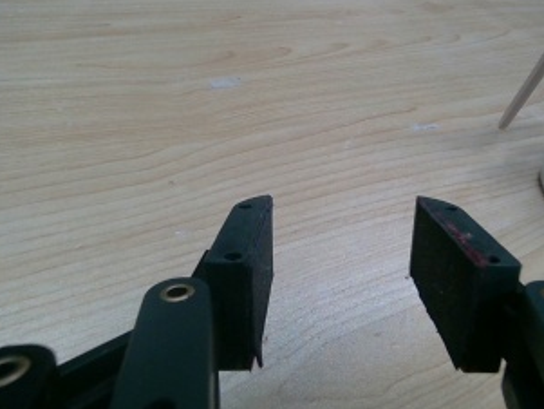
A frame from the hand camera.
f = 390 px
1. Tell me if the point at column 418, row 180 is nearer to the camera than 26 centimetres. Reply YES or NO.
YES
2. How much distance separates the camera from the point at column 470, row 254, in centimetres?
The depth is 7.1 centimetres.
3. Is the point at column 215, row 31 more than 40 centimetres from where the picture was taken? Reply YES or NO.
NO
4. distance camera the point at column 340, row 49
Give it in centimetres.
Its depth is about 29.7 centimetres.
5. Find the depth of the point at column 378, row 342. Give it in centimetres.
Depth: 13.5 centimetres.
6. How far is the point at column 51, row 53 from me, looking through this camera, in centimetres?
About 25.9 centimetres from the camera.
